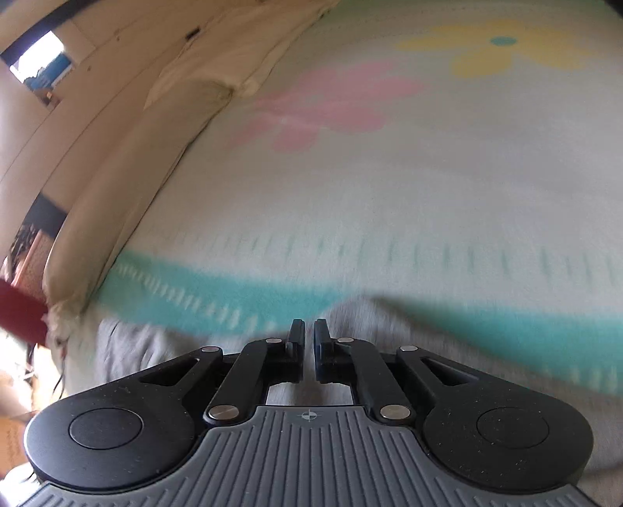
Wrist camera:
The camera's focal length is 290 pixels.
the surface at (314,493) observed depth:
3.8 cm
the surface at (344,362) z-depth:
9.5 cm
the surface at (312,433) range from camera:
5.4 cm
range the surface at (458,499) to the surface at (314,493):
2.5 cm
depth to the surface at (334,363):
9.7 cm
